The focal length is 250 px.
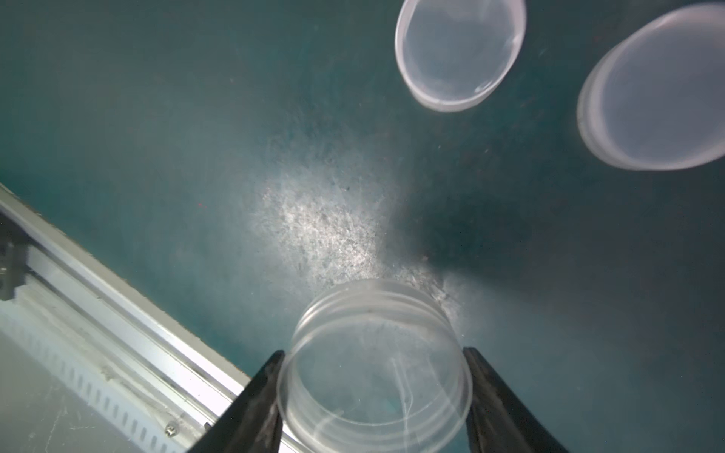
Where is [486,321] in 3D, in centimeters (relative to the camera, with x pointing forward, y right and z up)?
(14.3, 6.4, -5.3)

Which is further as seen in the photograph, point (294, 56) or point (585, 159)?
point (294, 56)

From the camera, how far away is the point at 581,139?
0.119 m

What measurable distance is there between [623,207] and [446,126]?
0.294 feet

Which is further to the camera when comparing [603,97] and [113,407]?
[113,407]

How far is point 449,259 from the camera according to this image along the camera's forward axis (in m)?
0.142

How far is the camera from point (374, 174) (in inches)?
5.68

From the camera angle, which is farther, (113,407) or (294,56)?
(113,407)

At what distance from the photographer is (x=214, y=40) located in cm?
15.4

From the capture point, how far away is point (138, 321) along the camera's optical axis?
8.12 inches

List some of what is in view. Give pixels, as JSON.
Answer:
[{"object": "clear threaded lid", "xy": [375, 376]}]

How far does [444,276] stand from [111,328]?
10.89 inches

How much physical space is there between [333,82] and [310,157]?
1.59 inches

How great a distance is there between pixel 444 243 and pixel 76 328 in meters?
0.320

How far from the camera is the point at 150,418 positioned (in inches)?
8.70

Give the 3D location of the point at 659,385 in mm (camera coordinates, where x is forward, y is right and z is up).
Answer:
(127, 144, -78)

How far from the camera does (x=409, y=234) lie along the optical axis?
145 mm

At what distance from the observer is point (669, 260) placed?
11.8cm
